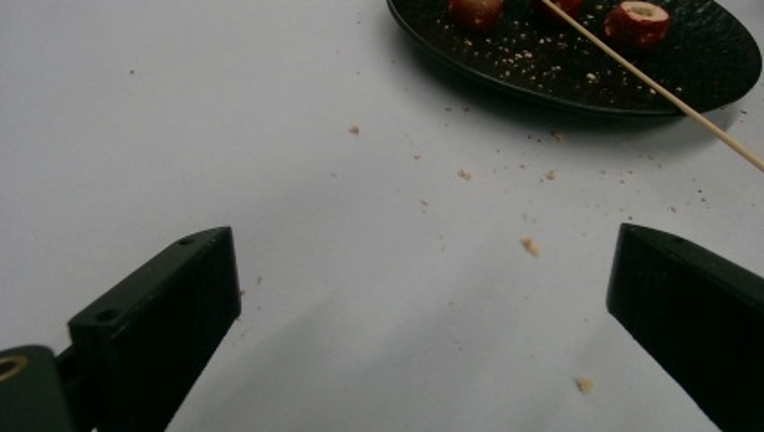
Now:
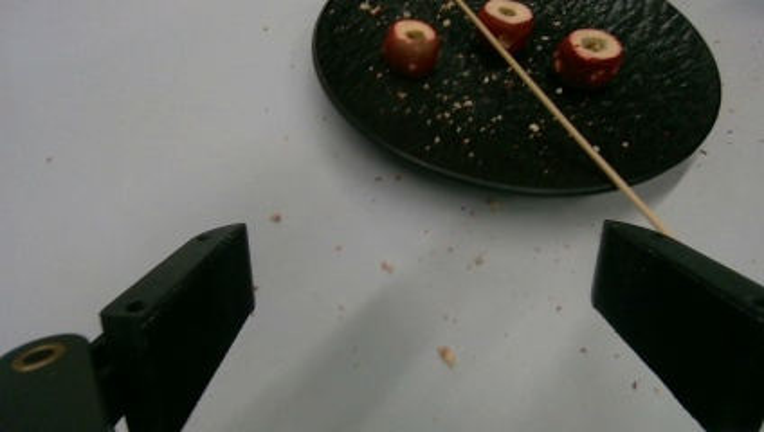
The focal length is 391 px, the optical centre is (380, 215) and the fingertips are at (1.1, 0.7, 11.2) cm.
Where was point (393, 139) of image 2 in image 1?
[468, 64]
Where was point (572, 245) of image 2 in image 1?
[634, 171]
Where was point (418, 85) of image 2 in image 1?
[482, 39]
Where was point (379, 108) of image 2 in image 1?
[451, 47]
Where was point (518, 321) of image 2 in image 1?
[594, 225]
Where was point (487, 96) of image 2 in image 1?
[544, 52]
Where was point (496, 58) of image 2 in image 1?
[549, 25]
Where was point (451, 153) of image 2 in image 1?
[522, 82]
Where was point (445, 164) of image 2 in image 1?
[521, 86]
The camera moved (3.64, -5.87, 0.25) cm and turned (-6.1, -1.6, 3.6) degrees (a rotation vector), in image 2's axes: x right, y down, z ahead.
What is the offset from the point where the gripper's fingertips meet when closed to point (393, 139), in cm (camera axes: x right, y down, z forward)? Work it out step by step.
Match in image 1: (468, 64)
Lens distortion: small
Without the rotation = (468, 64) rotated by (6.1, 1.6, -3.6) degrees = (473, 7)
Parallax in y = 7 - 139 = -132 px
Pixels from centre = 7 - 215 = -208 px
Depth = (focal length * move down - pixels from centre * move ahead) / parallax = (391 * (-5.87) - (-208) * 0.25) / (-132) = (-2295.17 - (-52)) / (-132) = -2243.17 / (-132) = 17.0 cm
Right of the camera = (x - centre x) * depth / focal length = (393 - 380) * 17.0 / 391 = 0.6 cm
Down from the camera = (y - centre y) * depth / focal length = (139 - 215) * 17.0 / 391 = -3.3 cm
Offset = (right, down, depth) - fingertips = (0.6, -3.3, 17.0) - (1.1, 0.7, 11.2) = (-0.5, -4.0, 5.8) cm
Is that point where the fingertips would close? no
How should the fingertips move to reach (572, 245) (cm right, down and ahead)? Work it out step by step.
Match in image 1: (634, 171)
Lens distortion: small
Without the rotation = (634, 171) rotated by (6.1, 1.6, -3.6) degrees = (650, 110)
Parallax in y = 110 - 245 = -135 px
Pixels from centre = 110 - 215 = -105 px
Depth = (focal length * move down - pixels from centre * move ahead) / parallax = (391 * (-5.87) - (-105) * 0.25) / (-135) = (-2295.17 - (-26.25)) / (-135) = -2268.92 / (-135) = 16.8 cm
Right of the camera = (x - centre x) * depth / focal length = (572 - 380) * 16.8 / 391 = 8.2 cm
Down from the camera = (y - centre y) * depth / focal length = (245 - 215) * 16.8 / 391 = 1.3 cm
Offset = (right, down, depth) - fingertips = (8.2, 1.3, 16.8) - (1.1, 0.7, 11.2) = (7.1, 0.6, 5.6) cm
Is that point where the fingertips would close? no
